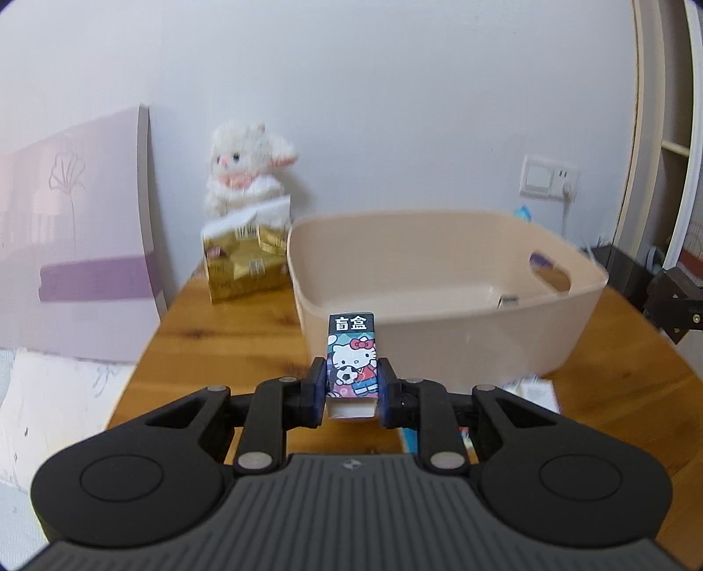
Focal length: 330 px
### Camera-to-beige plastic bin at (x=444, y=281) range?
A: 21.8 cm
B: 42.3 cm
B

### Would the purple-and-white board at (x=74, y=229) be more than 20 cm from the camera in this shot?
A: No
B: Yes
B

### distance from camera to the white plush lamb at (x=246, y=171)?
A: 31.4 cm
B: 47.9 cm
B

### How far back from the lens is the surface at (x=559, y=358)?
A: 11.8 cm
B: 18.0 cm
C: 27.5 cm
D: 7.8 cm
C

